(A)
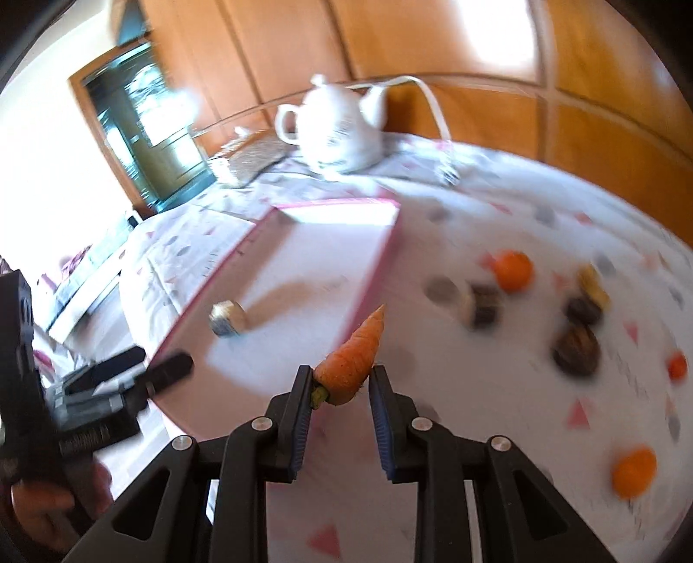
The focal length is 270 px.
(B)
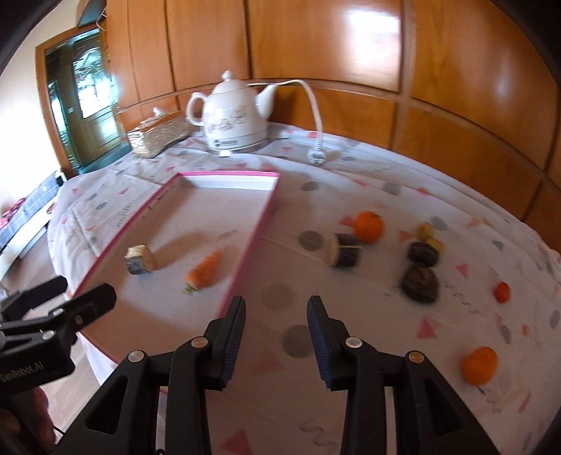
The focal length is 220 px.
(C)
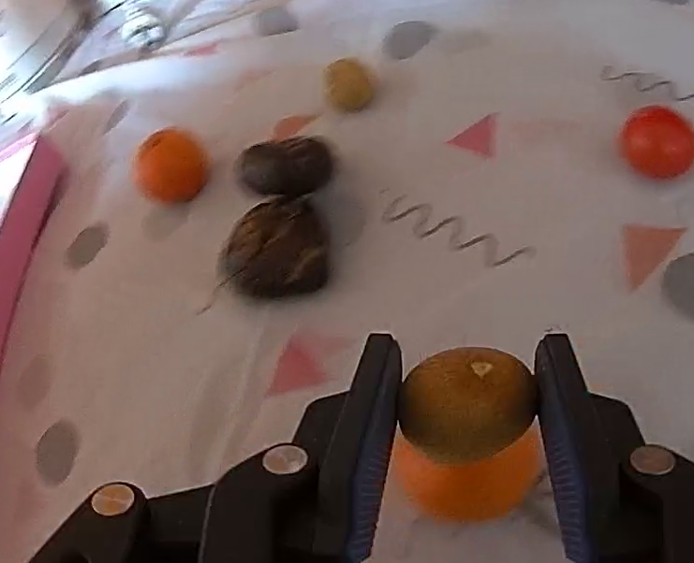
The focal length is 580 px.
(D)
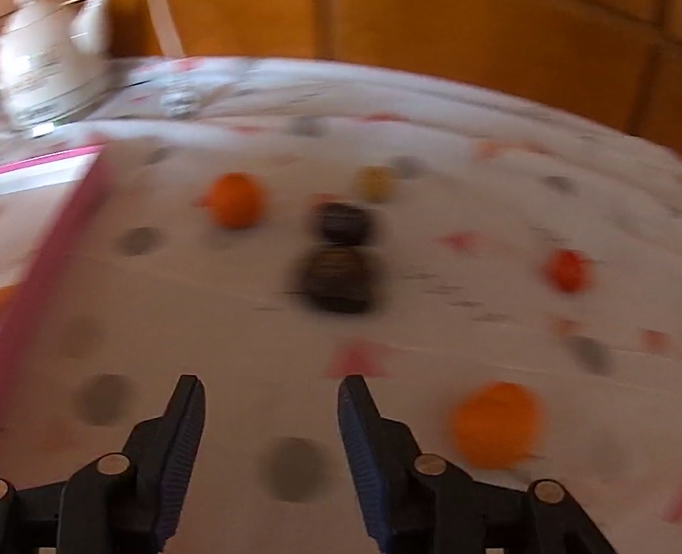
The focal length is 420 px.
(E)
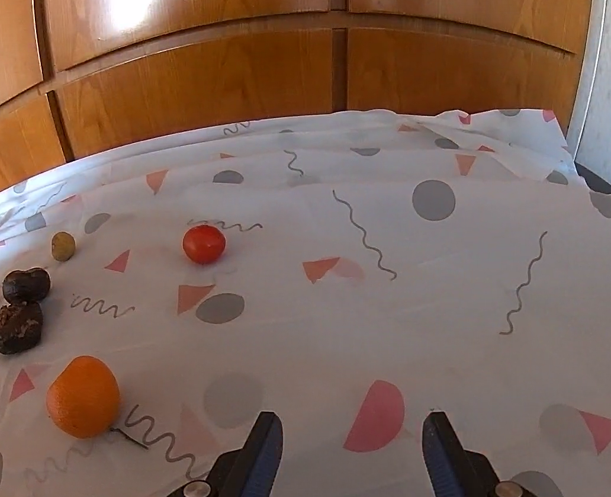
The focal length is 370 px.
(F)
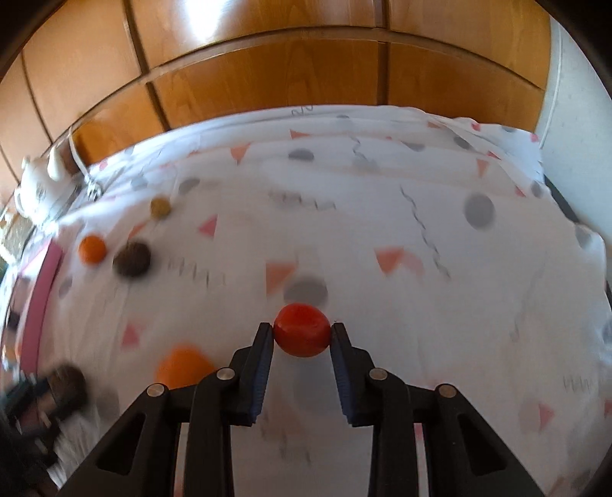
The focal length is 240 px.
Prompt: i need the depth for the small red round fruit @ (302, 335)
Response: 11.1 cm

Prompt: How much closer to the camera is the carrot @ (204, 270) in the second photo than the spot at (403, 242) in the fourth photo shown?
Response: 7.2 cm

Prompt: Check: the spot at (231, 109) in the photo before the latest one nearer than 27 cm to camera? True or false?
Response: false

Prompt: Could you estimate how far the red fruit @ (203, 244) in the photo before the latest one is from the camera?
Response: 24.8 cm

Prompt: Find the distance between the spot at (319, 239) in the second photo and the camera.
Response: 25.1 cm

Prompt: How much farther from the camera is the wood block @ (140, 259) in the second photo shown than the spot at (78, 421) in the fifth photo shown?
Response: 6.8 cm

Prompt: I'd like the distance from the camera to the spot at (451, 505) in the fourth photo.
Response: 6.7 cm

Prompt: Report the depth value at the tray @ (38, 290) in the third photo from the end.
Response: 20.8 cm

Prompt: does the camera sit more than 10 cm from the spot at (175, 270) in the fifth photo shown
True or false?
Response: true

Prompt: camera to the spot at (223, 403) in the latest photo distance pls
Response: 6.4 cm

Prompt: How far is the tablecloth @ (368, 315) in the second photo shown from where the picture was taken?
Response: 18.3 cm

